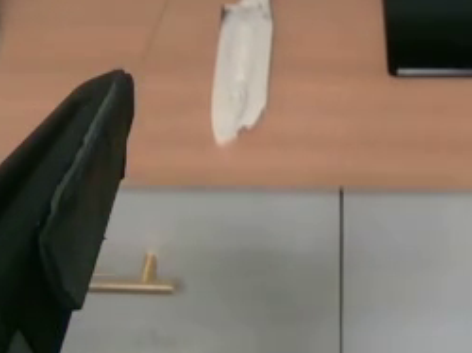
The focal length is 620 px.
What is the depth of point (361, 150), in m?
0.436
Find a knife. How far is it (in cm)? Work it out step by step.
Location: (240, 61)
Endpoints: (218, 37), (272, 42)
Size in pixels = √((272 − 218)² + (42 − 37)²) = 54 px
True size ≈ 4.6 cm
Distance from the camera = focal length × true size / size in pixels = 620 × 4.6 / 54 = 52.8 cm
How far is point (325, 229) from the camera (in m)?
0.493
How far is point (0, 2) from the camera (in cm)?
56.5
